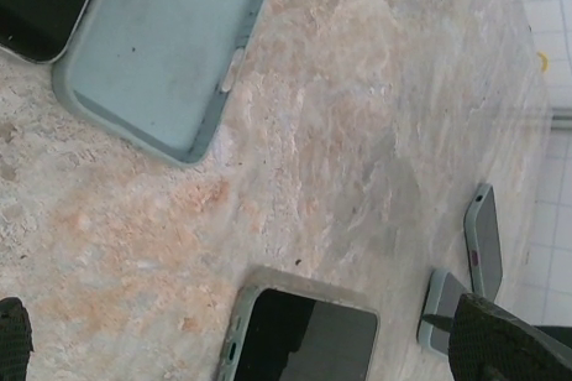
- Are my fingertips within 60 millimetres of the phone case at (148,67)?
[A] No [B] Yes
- A
